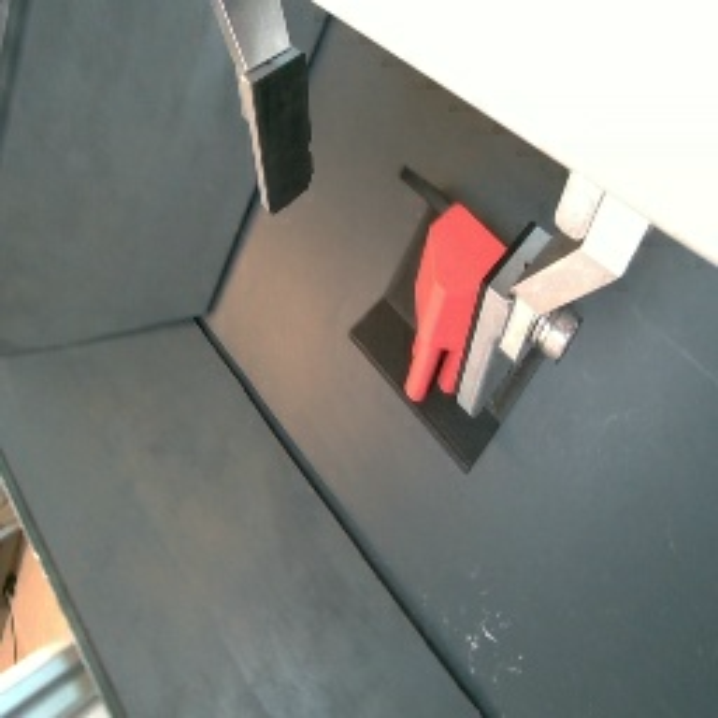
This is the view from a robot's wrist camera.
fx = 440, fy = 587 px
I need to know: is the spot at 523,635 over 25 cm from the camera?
Yes
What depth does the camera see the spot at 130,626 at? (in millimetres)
359 mm
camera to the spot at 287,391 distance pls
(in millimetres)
423 mm
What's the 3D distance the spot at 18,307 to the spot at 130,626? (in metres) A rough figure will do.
0.27 m
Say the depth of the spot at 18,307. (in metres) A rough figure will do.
0.43 m
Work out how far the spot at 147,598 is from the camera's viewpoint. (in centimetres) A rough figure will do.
37 cm
